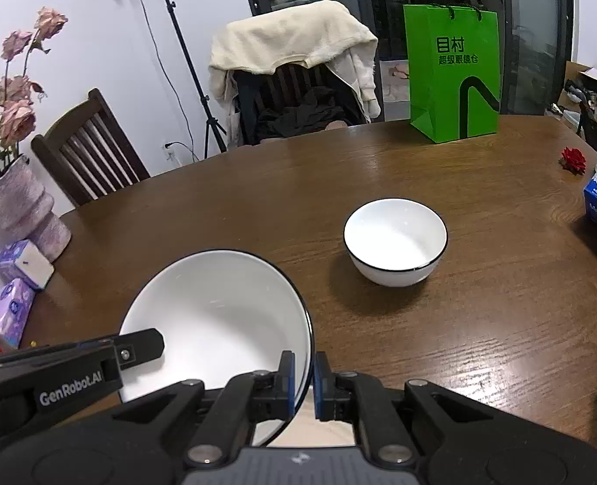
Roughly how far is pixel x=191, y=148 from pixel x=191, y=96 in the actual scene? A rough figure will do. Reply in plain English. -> About 313mm apart.
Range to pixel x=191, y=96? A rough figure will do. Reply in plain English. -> Looks like 1587mm.
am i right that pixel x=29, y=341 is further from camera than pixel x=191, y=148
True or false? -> False
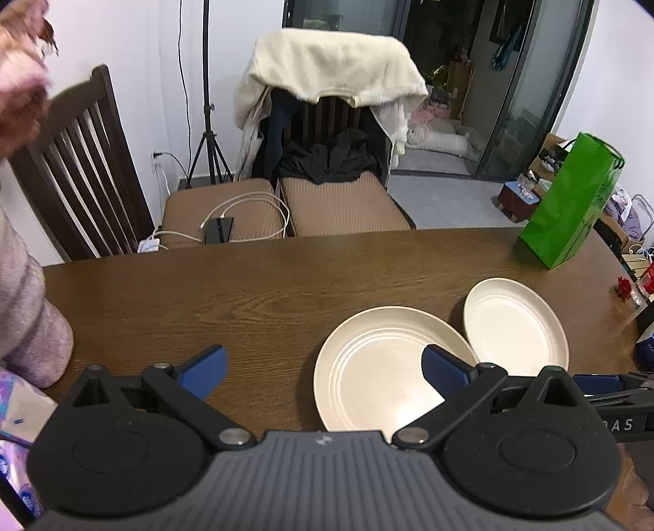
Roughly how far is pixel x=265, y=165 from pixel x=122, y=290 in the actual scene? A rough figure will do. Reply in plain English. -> About 807mm apart.
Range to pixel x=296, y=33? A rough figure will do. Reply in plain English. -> Looks like 774mm.
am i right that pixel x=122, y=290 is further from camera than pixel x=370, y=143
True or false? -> False
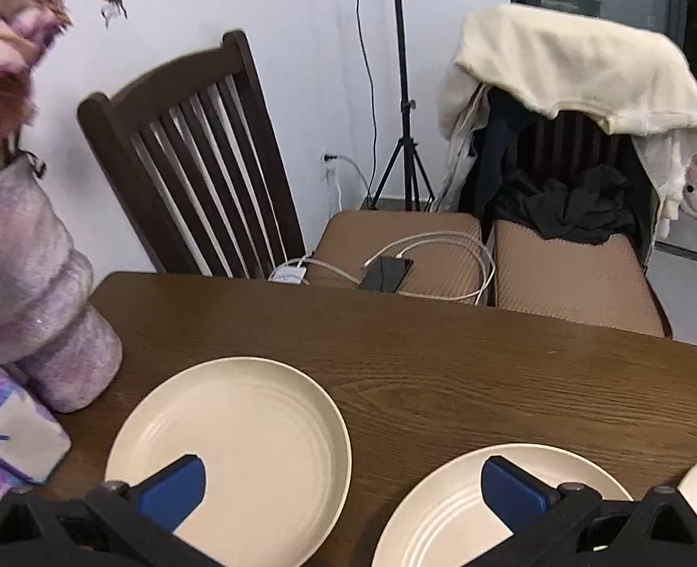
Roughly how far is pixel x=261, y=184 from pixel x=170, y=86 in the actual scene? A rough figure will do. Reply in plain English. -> About 321mm apart.
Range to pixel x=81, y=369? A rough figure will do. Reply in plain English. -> Looks like 347mm.
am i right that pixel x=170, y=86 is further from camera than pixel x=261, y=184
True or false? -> False
